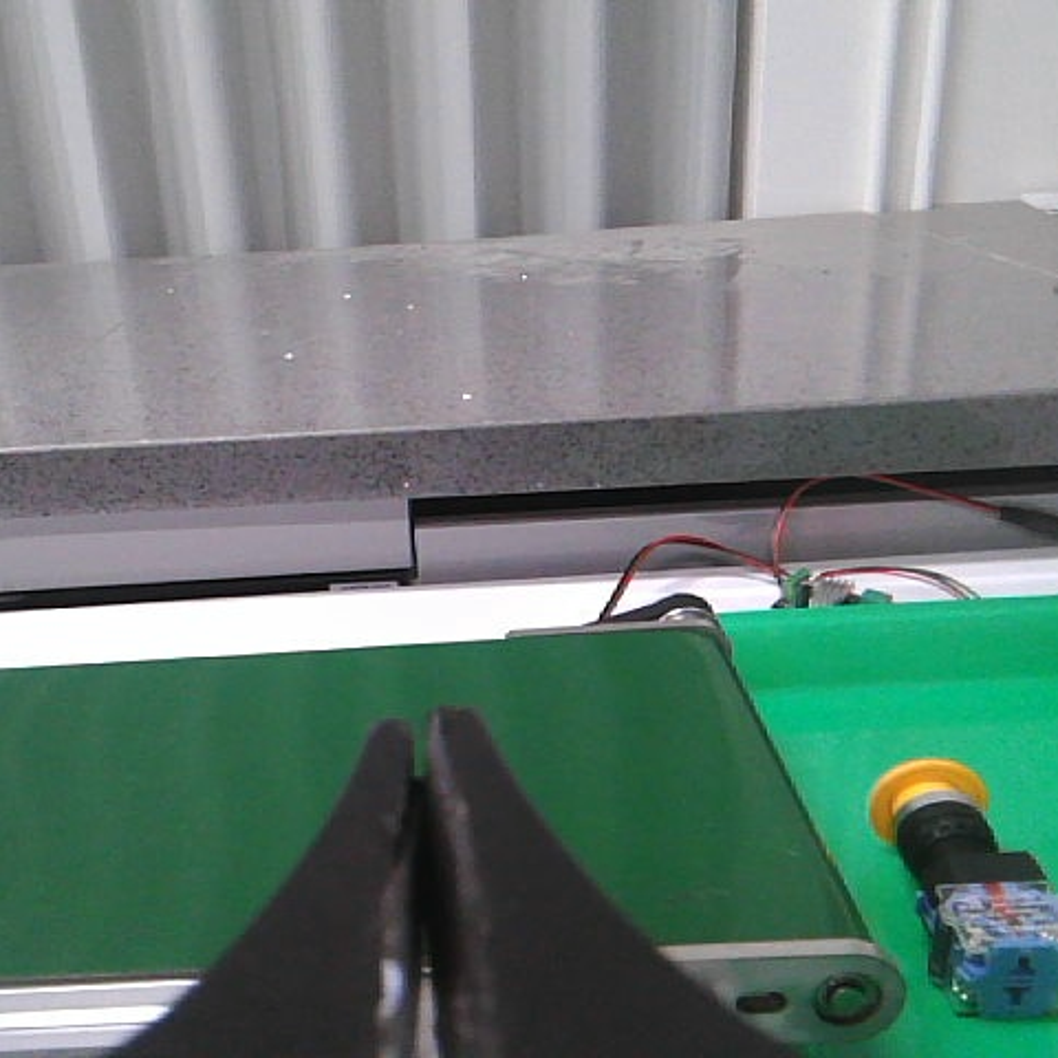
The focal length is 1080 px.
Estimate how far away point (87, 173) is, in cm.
101.4
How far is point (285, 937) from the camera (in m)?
0.07
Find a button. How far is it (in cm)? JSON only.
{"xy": [966, 884], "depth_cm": 32.6}
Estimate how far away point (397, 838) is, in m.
0.09
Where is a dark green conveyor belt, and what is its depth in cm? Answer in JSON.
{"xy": [159, 818], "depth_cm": 32.0}
